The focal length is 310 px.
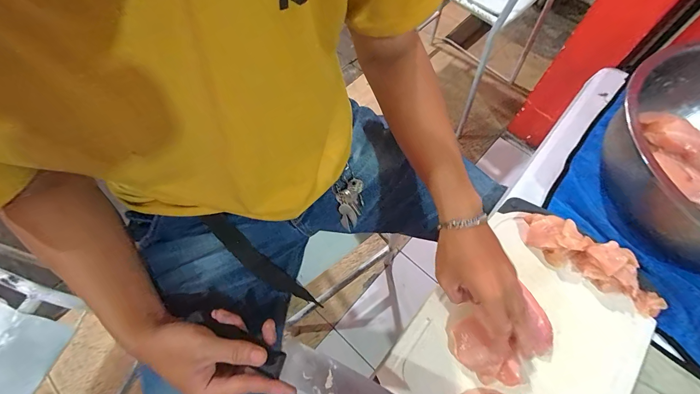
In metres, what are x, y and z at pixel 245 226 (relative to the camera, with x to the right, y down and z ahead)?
(-0.135, 0.038, 0.399)

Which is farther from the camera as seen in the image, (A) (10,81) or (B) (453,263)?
(B) (453,263)

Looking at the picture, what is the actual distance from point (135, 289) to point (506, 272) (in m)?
0.40

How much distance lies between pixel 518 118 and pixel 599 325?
877 millimetres

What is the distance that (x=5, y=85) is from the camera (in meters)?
0.18

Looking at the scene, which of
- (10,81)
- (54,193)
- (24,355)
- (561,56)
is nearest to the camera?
(10,81)

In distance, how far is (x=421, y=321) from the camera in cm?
40.1

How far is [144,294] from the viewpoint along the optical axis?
1.106 feet

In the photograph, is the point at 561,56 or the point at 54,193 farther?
the point at 561,56

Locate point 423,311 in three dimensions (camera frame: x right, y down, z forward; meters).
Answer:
(0.096, 0.151, 0.406)

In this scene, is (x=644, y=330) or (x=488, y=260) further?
(x=644, y=330)

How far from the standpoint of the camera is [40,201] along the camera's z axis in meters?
0.32

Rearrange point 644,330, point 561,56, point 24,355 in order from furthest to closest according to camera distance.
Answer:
point 561,56 > point 24,355 > point 644,330

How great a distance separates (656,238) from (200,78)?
23.27 inches

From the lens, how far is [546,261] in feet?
1.40

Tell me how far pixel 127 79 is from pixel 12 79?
0.185ft

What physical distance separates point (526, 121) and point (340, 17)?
1.03 meters

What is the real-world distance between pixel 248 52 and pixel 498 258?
1.028 feet

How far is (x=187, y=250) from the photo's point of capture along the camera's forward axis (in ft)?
1.30

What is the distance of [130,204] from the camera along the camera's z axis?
0.38m

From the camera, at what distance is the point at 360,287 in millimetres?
911

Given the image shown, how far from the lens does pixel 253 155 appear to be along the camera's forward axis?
0.31 metres

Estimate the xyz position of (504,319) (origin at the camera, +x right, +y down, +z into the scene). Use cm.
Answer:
(16.1, 12.8, 32.2)
